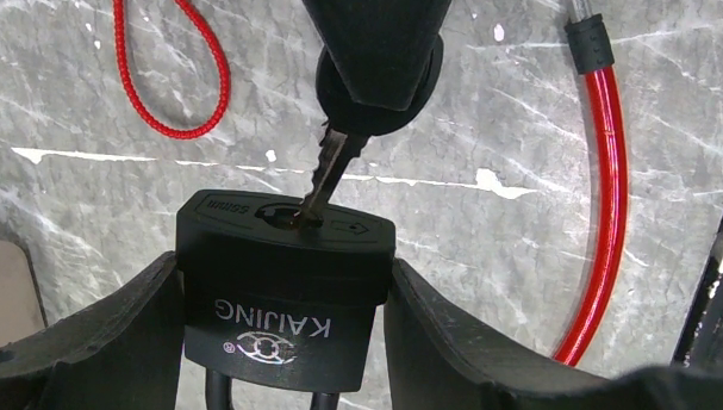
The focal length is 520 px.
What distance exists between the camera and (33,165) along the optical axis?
32.2cm

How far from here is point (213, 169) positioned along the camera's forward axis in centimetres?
31.4

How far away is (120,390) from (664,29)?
29.1cm

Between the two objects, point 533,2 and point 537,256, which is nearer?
point 533,2

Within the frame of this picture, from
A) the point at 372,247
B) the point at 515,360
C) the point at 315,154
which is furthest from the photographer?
the point at 315,154

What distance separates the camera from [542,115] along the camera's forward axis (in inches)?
11.32

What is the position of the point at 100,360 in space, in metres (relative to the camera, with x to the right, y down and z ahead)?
(-0.040, 0.024, 0.075)

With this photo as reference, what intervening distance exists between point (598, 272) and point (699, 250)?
57 mm

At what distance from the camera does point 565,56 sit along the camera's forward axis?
276mm

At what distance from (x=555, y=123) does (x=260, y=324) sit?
21.7 cm

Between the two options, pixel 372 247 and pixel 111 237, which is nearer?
pixel 372 247

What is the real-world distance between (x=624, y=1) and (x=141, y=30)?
0.257 m

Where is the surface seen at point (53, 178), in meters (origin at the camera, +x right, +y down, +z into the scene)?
(-0.206, -0.018, 0.324)

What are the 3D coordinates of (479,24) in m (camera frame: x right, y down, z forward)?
(0.060, -0.094, 0.273)

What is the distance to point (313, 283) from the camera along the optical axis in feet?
0.412

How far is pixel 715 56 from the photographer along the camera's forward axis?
0.271 meters

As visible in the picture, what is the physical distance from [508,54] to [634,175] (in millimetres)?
98

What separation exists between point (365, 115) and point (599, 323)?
10.40 inches

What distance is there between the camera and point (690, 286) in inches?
12.50

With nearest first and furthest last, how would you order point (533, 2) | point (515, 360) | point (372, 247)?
1. point (515, 360)
2. point (372, 247)
3. point (533, 2)

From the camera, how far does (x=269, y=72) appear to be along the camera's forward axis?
0.949ft

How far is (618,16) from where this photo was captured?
0.268 meters

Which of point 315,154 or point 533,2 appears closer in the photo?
point 533,2
